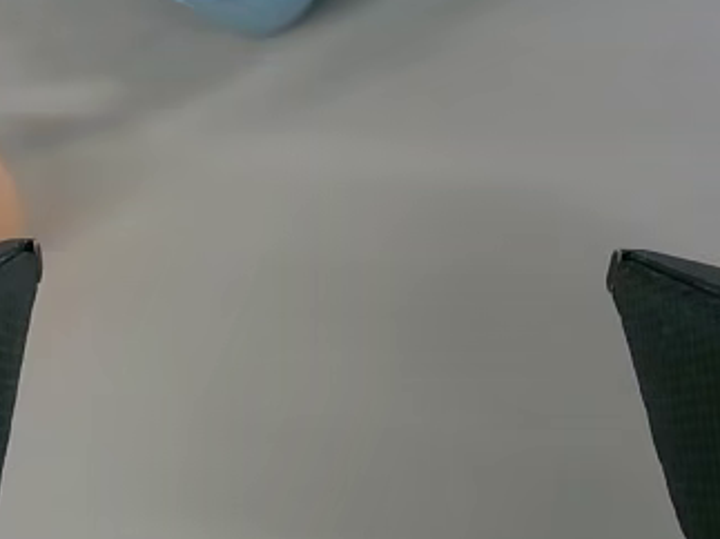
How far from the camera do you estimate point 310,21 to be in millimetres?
246

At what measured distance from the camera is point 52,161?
217mm

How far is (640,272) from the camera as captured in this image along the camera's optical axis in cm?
10.2

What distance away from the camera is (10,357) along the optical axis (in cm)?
8.9

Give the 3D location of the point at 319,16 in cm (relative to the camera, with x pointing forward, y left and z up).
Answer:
(24.7, 1.2, 7.2)

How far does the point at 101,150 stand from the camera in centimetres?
21.8

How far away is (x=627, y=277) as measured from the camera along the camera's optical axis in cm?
10.5

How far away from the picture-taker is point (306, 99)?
0.224 meters

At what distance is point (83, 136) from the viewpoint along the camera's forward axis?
222 mm

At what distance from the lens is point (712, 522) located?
0.086 metres
